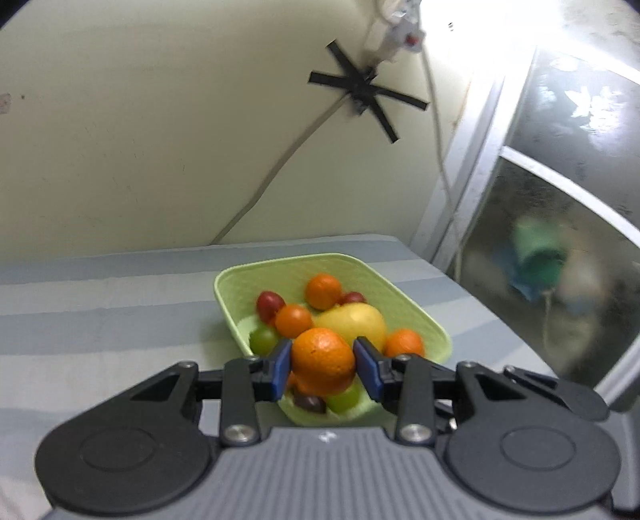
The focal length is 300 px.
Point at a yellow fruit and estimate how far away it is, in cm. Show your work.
Pixel: (352, 320)
Edge pixels: (317, 317), (386, 329)
Size in pixels = sqrt((386 - 317)**2 + (329 - 317)**2) = 70 px
Real size ~ 5.7 cm
Depth = focal length * real size / size in pixels = 300 * 5.7 / 70 = 24.4 cm
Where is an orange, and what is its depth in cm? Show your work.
Pixel: (323, 291)
Edge pixels: (308, 282), (337, 301)
Size in pixels = sqrt((337 - 308)**2 + (301 - 282)**2) = 35 px
Real size ~ 3.7 cm
Depth = focal length * real size / size in pixels = 300 * 3.7 / 35 = 31.7 cm
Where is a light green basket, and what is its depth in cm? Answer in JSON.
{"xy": [239, 286], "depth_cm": 27.2}
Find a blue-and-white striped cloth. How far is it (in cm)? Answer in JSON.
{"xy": [87, 327], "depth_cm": 21.3}
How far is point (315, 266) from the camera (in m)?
0.326
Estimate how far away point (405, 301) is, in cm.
29.3
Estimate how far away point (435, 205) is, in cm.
59.2
